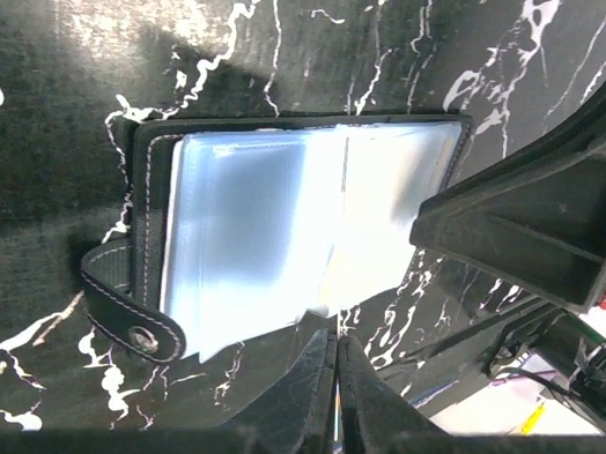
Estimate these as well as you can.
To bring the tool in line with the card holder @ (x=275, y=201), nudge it left.
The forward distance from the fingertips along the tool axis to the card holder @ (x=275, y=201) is 6.6 cm.
